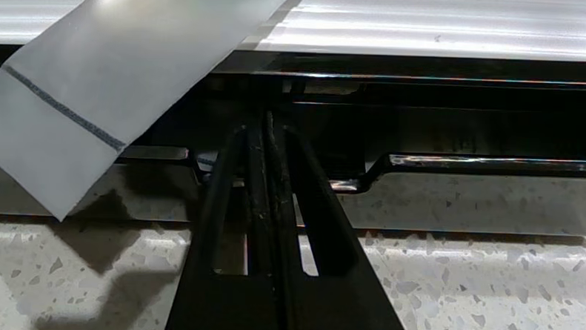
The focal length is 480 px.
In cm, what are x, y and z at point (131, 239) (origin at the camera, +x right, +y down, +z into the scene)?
(-5.3, 2.5, 15.2)

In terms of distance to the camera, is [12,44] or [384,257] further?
[384,257]

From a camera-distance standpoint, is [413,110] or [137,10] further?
[413,110]

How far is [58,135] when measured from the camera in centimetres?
8.1

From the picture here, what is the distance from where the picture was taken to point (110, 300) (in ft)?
0.469

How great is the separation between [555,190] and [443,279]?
47 millimetres

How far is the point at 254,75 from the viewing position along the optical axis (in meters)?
0.105

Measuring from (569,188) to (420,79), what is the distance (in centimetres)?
4.9

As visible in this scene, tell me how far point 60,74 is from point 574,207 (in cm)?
13.0

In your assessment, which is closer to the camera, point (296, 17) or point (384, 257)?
point (296, 17)

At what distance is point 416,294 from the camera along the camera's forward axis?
157 millimetres

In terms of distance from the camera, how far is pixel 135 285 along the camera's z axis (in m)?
0.146

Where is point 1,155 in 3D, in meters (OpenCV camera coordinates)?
(-0.053, -0.002, 0.080)

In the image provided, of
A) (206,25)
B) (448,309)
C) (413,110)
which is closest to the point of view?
(206,25)

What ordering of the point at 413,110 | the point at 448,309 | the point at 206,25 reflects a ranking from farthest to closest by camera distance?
the point at 448,309, the point at 413,110, the point at 206,25

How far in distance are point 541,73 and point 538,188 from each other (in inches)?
1.18

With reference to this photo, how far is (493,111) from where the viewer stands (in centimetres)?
12.1

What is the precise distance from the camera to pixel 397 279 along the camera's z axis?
158 mm

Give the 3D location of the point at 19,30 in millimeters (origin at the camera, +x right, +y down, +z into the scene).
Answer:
(-63, -31, 102)

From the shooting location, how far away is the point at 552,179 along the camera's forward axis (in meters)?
0.124

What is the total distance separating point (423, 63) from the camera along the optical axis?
0.111m

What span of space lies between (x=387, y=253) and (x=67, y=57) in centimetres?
11.4

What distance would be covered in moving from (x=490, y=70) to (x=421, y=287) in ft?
0.244
